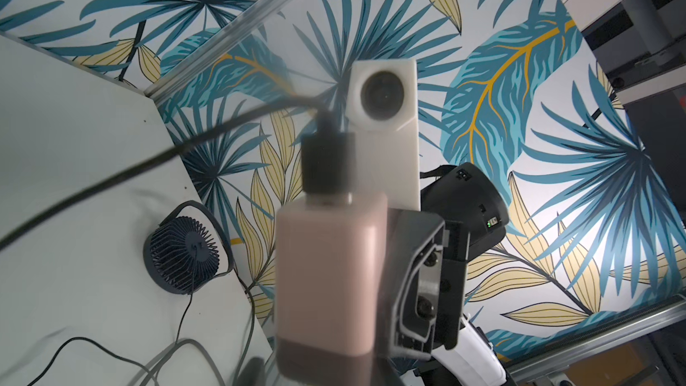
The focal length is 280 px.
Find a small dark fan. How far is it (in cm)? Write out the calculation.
Pixel: (187, 253)
Edge pixels: (166, 218), (203, 285)
Size in pixels = sqrt((203 - 166)^2 + (285 - 218)^2) = 77 px
Real size ≈ 13.5 cm
Depth = focal length * real size / size in pixels = 280 * 13.5 / 77 = 49.1 cm
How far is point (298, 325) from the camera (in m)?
0.069
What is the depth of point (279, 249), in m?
0.067
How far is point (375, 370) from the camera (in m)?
0.085
